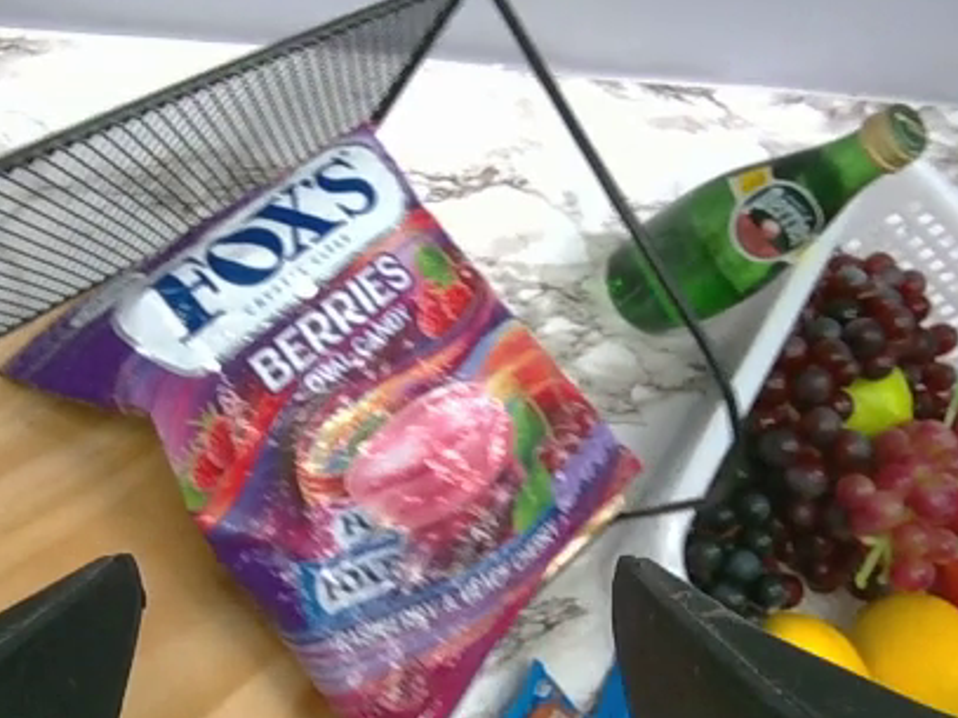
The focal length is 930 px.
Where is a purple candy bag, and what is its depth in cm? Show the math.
Location: (391, 462)
Edge pixels: (179, 242), (516, 613)
Apparent size = √((516 − 179)² + (613 − 242)²) = 501 px
Real size ≈ 14.0 cm
Depth = focal length × real size / apparent size = 930 × 14.0 / 501 = 26.0 cm
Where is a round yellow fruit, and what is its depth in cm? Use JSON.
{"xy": [919, 643], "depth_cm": 49.0}
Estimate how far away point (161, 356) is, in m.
0.23
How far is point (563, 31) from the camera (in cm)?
55.2
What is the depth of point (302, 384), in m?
0.24
